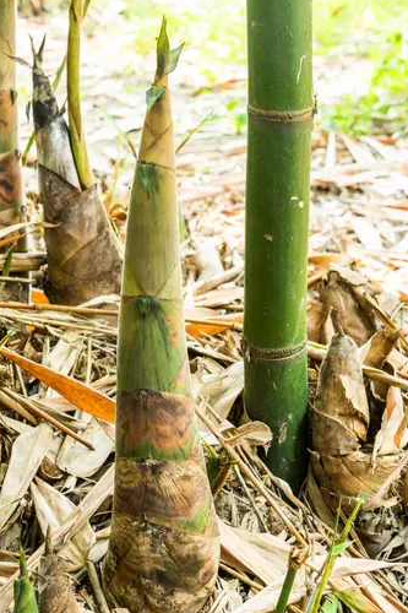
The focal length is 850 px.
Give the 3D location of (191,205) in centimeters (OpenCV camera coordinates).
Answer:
(-3, -27, 228)

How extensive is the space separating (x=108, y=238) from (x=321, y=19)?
3266mm

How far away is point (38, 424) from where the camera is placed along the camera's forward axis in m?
1.06

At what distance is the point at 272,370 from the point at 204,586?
0.95 feet

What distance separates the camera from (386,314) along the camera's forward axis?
4.17ft

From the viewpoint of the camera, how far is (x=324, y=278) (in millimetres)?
1290

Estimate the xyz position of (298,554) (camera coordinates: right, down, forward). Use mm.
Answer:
(77, 203, 694)

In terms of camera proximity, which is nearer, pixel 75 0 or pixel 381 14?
pixel 75 0

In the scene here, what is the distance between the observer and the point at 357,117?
2.92 m

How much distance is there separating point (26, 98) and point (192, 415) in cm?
243

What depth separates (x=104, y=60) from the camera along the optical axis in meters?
3.83

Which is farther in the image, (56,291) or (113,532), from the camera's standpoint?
(56,291)

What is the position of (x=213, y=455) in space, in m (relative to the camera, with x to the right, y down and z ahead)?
(0.01, 0.16, 0.93)

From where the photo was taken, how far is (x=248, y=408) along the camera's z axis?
1099 millimetres

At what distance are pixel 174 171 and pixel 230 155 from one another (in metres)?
2.03

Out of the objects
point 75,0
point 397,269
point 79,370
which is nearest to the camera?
point 75,0

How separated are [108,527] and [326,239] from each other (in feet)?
3.79

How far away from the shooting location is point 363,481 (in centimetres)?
106

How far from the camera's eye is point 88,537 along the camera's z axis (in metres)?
0.91

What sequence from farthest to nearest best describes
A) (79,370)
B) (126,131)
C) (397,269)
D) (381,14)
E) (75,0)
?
(381,14) > (126,131) > (397,269) > (79,370) > (75,0)

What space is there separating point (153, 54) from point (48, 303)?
2.75m

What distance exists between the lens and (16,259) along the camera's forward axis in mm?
1235

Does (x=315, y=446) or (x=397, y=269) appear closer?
(x=315, y=446)
